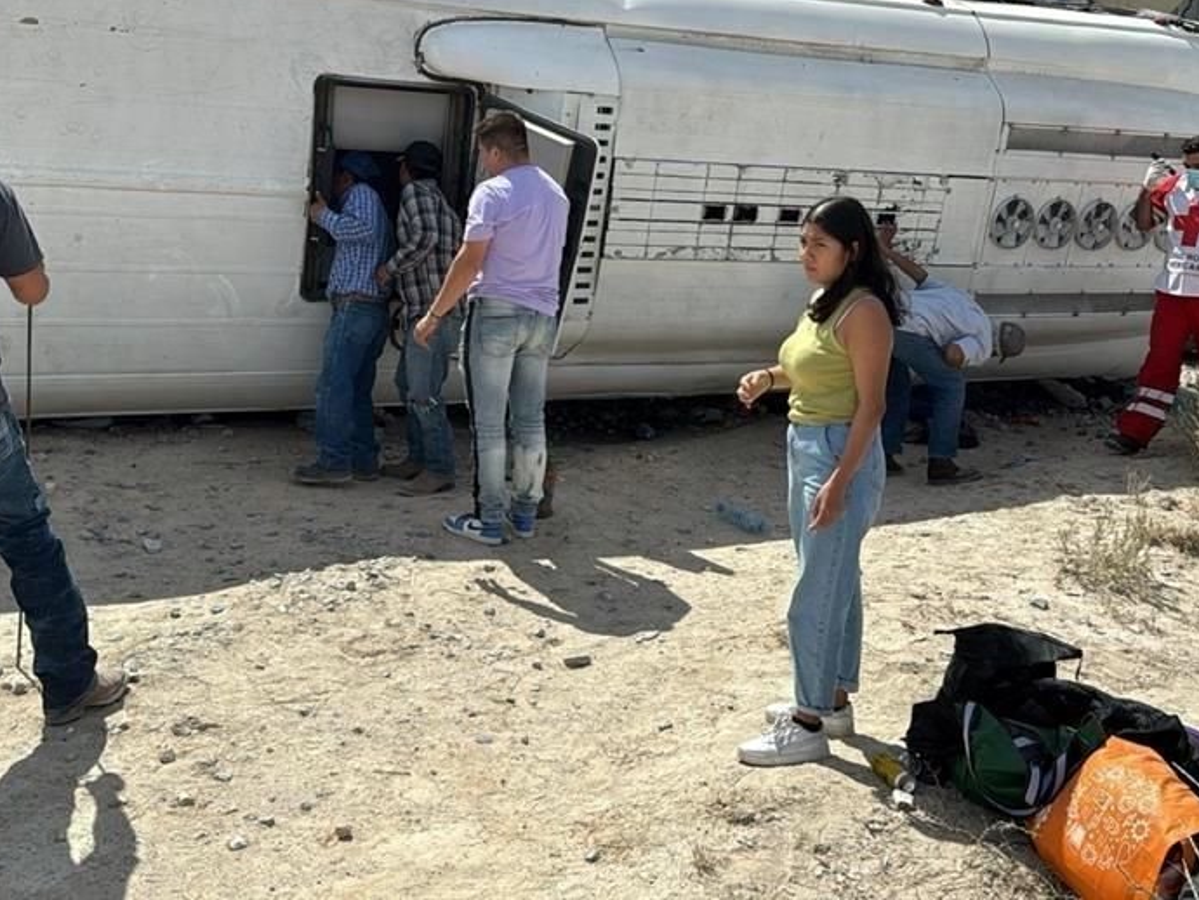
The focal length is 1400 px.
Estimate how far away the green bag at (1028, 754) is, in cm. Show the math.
Edge pixels: (961, 737), (1105, 737)
True size ≈ 34.5 cm
Apparent size = 1105 - 961 = 144 px
Distance from the camera = focal length × true size / apparent size = 1400 × 34.5 / 144 = 335.4 cm
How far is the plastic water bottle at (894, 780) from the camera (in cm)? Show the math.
Edge pixels: (878, 751), (910, 810)
True size ≈ 17.3 cm
Apparent size = √((910 - 878)² + (810 - 751)²) = 67 px
Distance from the camera = focal length × true size / apparent size = 1400 × 17.3 / 67 = 361.5 cm
